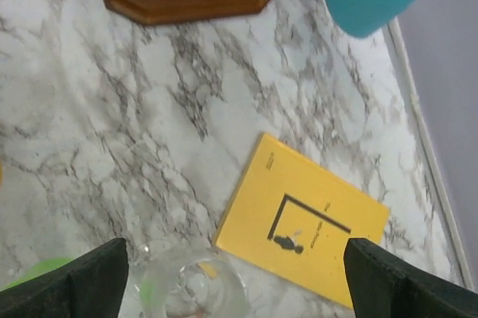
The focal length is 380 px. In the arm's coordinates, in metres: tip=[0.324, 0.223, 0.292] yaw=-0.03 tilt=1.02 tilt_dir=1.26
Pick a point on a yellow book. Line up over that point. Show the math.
Yellow book: pixel (292, 217)
Spot straight below the gripper: (135, 233)
Error right in the image ≈ 0.183 m
Error up in the image ≈ 0.016 m
Image right, in the arm's axes = (cos(yaw), sin(yaw)) = (cos(-0.03), sin(-0.03)) = (1.000, -0.030)
Image up, in the arm's axes = (-sin(yaw), cos(yaw)) = (0.030, 1.000)
Move = error right × image right + error up × image up = 0.183 × (1.000, -0.030) + 0.016 × (0.030, 1.000) = (0.183, 0.011) m
Goal = tip + move = (0.324, 0.223) + (0.183, 0.011) = (0.507, 0.234) m
Length of the move = √(0.183² + 0.011²) = 0.183 m
Lined up to begin with (within 0.02 m)? 0.183 ≥ 0.02, so no
